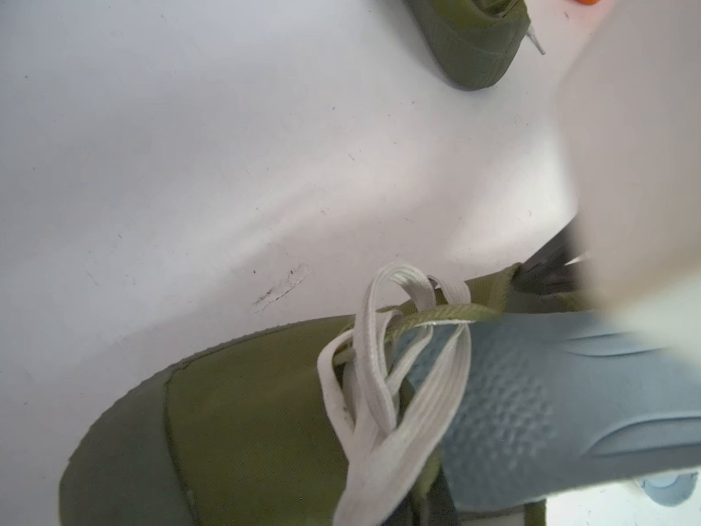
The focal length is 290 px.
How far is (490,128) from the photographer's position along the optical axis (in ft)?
0.803

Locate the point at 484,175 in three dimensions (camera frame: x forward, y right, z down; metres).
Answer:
(0.233, 0.112, -0.068)

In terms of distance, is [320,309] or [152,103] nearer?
[320,309]

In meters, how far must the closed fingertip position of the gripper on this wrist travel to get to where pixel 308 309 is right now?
0.111

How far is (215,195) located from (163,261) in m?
0.049

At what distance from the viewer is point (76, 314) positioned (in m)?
0.184

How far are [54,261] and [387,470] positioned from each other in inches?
8.56

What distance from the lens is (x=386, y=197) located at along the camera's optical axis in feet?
0.719

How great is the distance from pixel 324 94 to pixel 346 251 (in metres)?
0.120

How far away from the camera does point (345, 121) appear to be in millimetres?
232

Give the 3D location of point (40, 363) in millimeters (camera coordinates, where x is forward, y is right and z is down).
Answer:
(177, -161, 50)

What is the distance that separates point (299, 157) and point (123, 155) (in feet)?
0.352

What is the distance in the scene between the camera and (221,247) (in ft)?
0.655

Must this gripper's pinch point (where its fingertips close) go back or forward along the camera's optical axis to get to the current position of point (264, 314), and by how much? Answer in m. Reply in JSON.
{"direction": "forward", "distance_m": 0.098}

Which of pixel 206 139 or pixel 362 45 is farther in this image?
pixel 362 45

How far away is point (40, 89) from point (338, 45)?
0.198 metres

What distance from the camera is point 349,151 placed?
0.226 m

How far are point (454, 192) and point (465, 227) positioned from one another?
0.092 feet

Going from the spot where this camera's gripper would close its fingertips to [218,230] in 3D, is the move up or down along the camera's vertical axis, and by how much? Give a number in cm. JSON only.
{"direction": "up", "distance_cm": 7.2}

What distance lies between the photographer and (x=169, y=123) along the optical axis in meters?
0.219

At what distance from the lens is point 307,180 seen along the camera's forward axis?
8.53 inches

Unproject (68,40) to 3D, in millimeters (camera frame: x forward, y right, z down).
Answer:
(229, -185, -138)

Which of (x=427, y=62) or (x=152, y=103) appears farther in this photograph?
(x=427, y=62)

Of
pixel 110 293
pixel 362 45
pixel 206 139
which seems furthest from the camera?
pixel 362 45

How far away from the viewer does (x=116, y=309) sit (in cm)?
18.6

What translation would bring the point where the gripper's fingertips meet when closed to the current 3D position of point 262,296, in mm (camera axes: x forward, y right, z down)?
(101, -67, -33)

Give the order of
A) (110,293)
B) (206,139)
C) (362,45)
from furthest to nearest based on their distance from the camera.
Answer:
(362,45) → (206,139) → (110,293)
